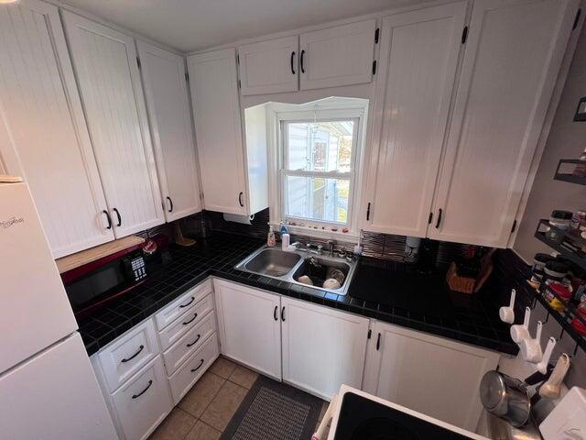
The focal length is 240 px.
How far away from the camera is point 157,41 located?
1507 millimetres

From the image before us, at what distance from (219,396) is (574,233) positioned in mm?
2103

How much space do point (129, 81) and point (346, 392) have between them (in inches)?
75.0

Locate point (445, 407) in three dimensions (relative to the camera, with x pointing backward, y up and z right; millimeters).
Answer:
(-1298, -1014, 825)

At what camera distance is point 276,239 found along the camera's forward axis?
214 centimetres

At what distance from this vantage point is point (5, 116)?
98cm

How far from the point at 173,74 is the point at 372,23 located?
1.27 metres

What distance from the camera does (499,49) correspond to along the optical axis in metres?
1.05

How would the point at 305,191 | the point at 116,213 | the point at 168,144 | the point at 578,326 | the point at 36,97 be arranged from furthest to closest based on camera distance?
the point at 305,191 → the point at 168,144 → the point at 116,213 → the point at 36,97 → the point at 578,326

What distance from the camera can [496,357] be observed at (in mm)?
1127

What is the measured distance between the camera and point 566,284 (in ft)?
2.60

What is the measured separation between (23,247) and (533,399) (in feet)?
5.83

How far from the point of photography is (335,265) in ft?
6.03

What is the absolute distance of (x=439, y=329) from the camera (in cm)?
118

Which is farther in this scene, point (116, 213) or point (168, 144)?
point (168, 144)

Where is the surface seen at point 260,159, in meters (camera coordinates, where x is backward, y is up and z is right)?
(-1.90, 0.47, -0.26)

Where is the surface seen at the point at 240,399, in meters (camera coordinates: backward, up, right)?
(-1.71, -1.27, -0.37)

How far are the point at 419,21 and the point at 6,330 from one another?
2.03 meters

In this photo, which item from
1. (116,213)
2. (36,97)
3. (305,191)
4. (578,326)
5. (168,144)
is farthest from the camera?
(305,191)

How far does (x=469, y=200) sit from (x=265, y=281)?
1.24m

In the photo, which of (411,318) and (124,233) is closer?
(411,318)

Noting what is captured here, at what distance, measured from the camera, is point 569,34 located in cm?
96

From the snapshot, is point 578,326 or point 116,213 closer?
point 578,326
